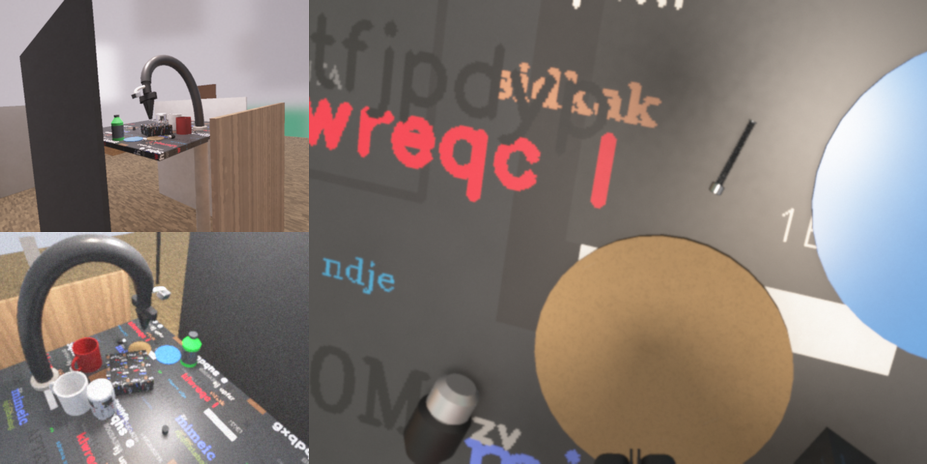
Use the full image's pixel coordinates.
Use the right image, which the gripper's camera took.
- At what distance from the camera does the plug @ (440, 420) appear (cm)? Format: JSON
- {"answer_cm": 23.1}
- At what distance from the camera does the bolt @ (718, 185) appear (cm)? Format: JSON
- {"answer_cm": 21.0}
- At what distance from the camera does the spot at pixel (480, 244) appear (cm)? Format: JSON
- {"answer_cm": 23.6}
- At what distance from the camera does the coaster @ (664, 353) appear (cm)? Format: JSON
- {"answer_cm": 22.5}
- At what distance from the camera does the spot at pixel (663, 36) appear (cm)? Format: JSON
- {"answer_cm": 20.9}
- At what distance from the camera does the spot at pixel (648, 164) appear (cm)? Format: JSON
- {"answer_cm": 21.8}
